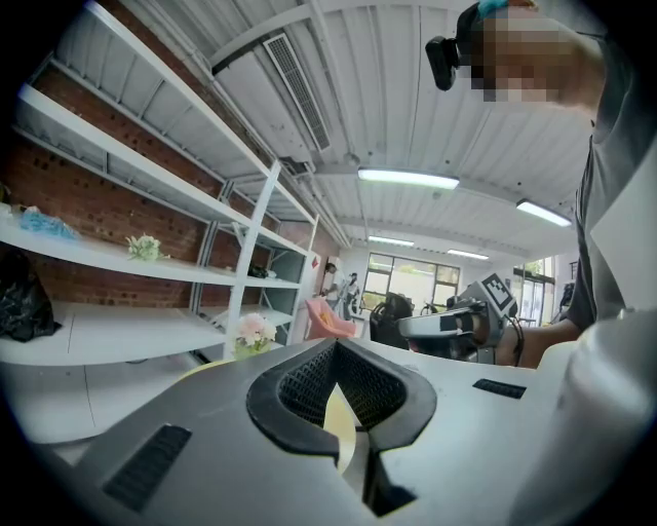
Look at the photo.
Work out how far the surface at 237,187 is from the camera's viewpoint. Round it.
The range from the camera to the surface at 237,187 is 140 centimetres.

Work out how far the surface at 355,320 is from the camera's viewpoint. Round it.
The range from the camera to the surface at 355,320 is 539 centimetres.

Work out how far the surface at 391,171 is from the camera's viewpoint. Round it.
The range from the camera to the surface at 391,171 is 158 centimetres.

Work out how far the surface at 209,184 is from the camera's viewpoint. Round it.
The range from the camera to the surface at 209,184 is 116 centimetres.

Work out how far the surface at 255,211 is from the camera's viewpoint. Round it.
The range from the camera to the surface at 255,211 is 105 centimetres.

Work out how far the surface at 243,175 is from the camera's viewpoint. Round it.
The range from the camera to the surface at 243,175 is 115 centimetres.

